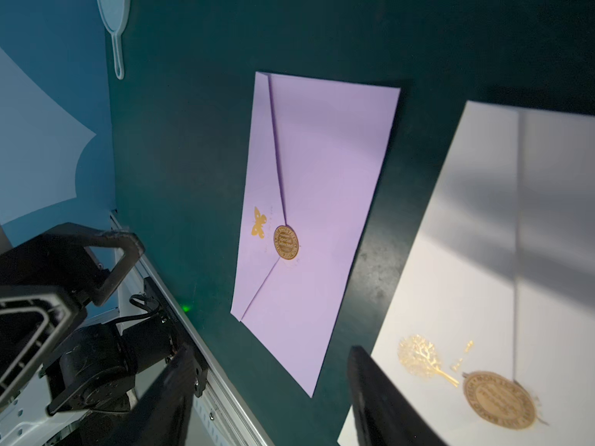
To set a cup down right next to the cream envelope at pixel (518,275), which side of the image should it go on, left or right?
Answer:
right
To push the cream envelope at pixel (518,275) toward the round gold seal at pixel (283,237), which side of the cream envelope at pixel (518,275) does my hand go on, left or right, from the camera's view?
Answer:
right
Suppose a lens blur is added that grows stronger with distance from the camera. Which of the cream envelope at pixel (518,275) or the lilac envelope at pixel (320,129) would be more blurred?
Answer:
the lilac envelope
In pixel coordinates with the origin at the top-left and y increasing downward, which has the larger y value: the lilac envelope at pixel (320,129) or the round gold seal?
Answer:
the round gold seal
